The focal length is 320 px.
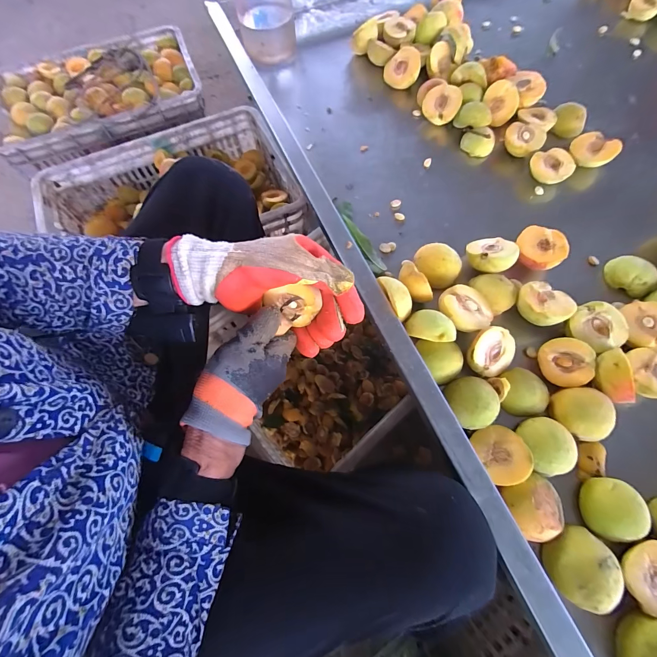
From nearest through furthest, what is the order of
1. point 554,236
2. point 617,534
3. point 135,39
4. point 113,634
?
point 113,634 → point 617,534 → point 554,236 → point 135,39

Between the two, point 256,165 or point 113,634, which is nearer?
point 113,634

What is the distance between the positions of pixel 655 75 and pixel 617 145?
282 mm

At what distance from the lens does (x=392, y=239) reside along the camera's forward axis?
0.47 metres

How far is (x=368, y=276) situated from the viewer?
0.39m

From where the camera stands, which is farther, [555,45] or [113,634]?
[555,45]

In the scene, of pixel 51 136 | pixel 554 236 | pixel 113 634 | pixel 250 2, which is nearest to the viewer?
pixel 113 634

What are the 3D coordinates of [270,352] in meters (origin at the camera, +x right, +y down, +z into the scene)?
(-0.057, 0.024, 0.318)

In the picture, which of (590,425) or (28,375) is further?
(590,425)

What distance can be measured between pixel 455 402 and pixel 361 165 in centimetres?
39.6

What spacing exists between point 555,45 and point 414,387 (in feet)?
2.49

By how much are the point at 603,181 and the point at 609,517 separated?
0.49 meters

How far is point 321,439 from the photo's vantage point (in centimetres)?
66.3

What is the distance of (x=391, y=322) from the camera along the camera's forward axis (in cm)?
36.3

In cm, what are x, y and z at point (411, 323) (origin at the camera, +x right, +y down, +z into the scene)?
(9.5, -0.6, 37.2)

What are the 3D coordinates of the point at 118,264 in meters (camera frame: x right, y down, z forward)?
(-0.190, -0.058, 0.292)

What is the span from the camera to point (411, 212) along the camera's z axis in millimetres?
492

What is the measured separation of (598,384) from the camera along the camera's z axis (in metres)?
0.35

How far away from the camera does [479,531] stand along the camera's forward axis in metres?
0.26

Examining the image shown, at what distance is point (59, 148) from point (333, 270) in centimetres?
89.4

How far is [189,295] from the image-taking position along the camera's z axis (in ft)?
1.03

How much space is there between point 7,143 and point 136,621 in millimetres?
1020

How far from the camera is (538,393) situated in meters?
0.36
